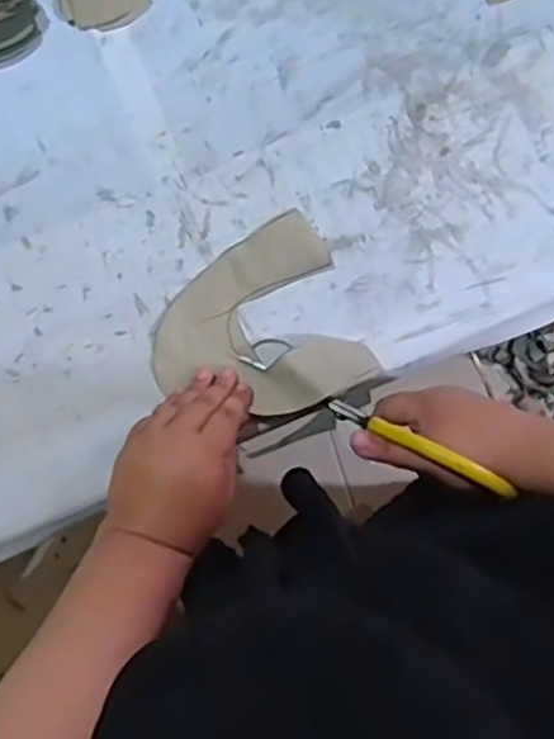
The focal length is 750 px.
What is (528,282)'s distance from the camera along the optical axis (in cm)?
60.4

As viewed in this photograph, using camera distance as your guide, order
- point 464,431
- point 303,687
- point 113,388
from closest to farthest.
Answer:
point 303,687
point 464,431
point 113,388

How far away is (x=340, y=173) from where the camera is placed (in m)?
0.613

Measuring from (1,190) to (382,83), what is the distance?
0.334 m

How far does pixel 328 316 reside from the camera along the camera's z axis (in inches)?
23.49

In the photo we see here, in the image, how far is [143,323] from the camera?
59.2 centimetres

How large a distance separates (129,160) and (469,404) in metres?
0.331

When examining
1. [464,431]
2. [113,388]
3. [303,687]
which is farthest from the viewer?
[113,388]

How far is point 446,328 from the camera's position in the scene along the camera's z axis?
1.950 ft

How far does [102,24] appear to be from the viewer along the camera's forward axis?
2.028 feet

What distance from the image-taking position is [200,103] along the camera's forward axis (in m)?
0.616

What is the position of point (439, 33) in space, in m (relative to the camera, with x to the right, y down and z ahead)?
(0.143, -0.294, 0.629)

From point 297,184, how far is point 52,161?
206 millimetres

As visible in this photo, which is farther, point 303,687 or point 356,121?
point 356,121

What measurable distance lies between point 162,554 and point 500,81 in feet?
1.526

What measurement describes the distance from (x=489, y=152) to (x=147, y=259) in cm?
29.9

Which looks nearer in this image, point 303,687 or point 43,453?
point 303,687

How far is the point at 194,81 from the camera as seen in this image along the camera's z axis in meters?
0.617

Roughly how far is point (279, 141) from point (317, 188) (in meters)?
0.052

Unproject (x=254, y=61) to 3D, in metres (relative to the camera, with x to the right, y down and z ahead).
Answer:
(-0.019, -0.267, 0.620)

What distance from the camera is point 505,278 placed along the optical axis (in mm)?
603

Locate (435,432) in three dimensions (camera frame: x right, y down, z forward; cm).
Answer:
(11.0, 4.2, 54.0)
